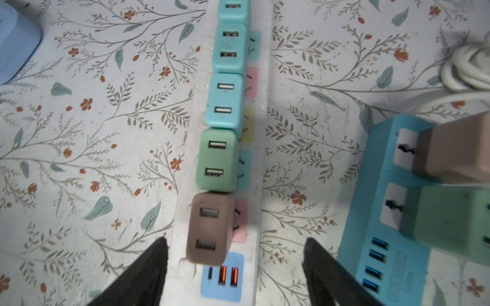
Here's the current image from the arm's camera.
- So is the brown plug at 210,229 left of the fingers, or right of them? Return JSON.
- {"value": "left"}
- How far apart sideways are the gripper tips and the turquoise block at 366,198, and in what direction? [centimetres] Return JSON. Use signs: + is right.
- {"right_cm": 12.1}
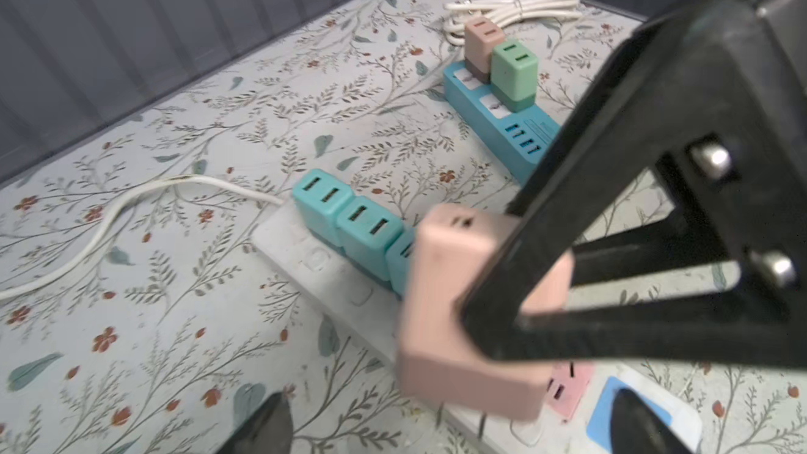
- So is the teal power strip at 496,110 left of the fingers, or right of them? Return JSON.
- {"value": "right"}
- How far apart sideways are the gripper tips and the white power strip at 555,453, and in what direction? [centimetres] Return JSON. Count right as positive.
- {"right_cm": 5.4}
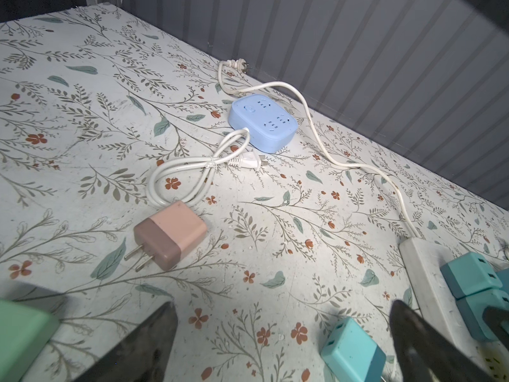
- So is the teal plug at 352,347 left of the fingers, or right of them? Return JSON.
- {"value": "right"}
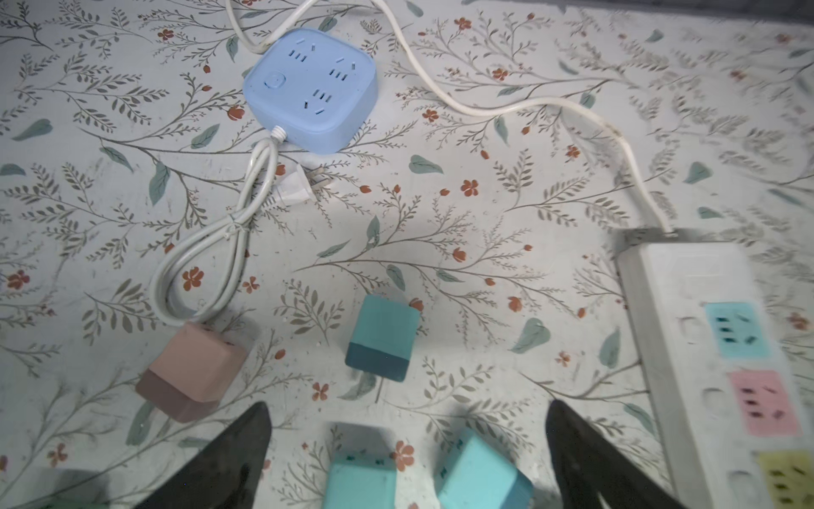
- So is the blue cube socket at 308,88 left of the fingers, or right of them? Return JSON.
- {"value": "left"}
